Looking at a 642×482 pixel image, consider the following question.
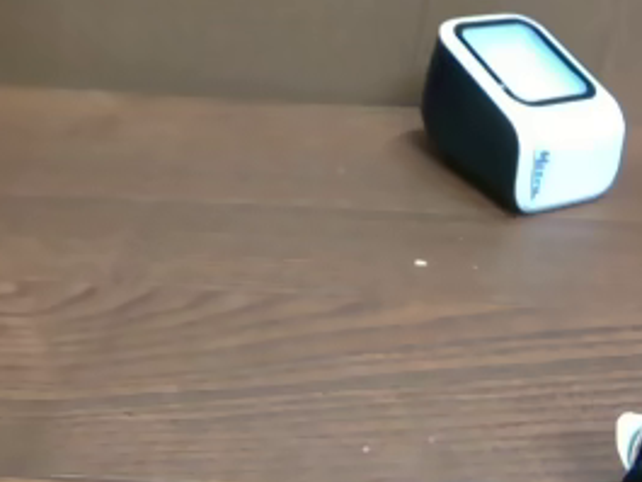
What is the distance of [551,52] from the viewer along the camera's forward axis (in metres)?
0.543

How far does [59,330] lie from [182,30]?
0.309 metres

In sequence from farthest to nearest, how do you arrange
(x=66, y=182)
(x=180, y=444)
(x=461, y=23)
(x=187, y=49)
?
(x=187, y=49)
(x=461, y=23)
(x=66, y=182)
(x=180, y=444)

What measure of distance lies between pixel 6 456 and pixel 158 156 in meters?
0.265

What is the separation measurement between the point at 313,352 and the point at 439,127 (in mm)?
237

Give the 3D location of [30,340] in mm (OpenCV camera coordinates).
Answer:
(-135, 46, 352)

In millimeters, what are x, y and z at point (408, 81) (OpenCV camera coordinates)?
(67, -127, 634)

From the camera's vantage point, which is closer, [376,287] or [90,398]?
[90,398]

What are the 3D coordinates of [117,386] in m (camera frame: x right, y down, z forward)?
(-0.089, 0.063, 0.336)

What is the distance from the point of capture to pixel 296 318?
0.396 meters

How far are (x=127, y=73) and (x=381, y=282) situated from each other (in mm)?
296

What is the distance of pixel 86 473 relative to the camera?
29.6 cm

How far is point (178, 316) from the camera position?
0.382 m

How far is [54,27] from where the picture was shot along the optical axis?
577 mm

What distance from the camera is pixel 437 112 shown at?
0.552 m

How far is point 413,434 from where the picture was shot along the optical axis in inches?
13.44

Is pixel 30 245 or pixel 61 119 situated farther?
pixel 61 119

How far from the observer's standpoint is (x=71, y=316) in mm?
370

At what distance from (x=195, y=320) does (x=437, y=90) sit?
25.5 cm

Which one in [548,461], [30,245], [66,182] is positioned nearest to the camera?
[548,461]

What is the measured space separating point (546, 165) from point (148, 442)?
305 mm

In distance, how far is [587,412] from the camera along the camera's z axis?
1.210 ft

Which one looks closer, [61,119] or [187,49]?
[61,119]
